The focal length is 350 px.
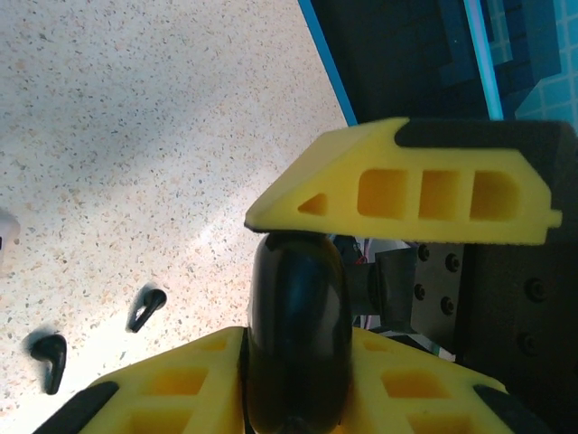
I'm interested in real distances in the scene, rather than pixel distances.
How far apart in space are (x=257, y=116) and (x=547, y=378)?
350 mm

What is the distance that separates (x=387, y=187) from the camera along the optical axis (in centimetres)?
7.8

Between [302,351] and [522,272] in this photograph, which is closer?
[302,351]

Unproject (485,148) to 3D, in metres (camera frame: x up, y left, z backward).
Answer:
(0.014, -0.040, -0.071)

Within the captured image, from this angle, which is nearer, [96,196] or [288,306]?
[288,306]

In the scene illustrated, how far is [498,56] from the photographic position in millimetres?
505

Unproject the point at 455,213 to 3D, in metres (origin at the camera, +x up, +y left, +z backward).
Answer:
(0.001, -0.035, -0.074)

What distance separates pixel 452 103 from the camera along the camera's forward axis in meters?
0.564

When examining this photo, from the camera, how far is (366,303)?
1.313 feet

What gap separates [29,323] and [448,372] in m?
0.217

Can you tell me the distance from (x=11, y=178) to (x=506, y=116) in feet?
2.031

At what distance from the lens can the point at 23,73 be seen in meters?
0.209

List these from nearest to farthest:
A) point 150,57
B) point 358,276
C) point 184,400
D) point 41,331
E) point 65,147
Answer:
point 184,400
point 41,331
point 65,147
point 150,57
point 358,276

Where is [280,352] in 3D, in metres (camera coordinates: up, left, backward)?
(-0.024, 0.002, -0.063)

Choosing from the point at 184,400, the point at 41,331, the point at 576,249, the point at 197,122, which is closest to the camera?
the point at 184,400

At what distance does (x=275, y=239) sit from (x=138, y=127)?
0.233 m

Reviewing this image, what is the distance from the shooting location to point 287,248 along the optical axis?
70mm

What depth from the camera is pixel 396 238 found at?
0.075 meters

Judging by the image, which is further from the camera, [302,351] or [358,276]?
[358,276]

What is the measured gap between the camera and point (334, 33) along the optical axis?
0.576 metres

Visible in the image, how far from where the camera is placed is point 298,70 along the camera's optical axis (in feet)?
1.570

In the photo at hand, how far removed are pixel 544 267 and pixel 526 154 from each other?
0.130ft

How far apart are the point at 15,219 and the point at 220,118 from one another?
0.640 feet
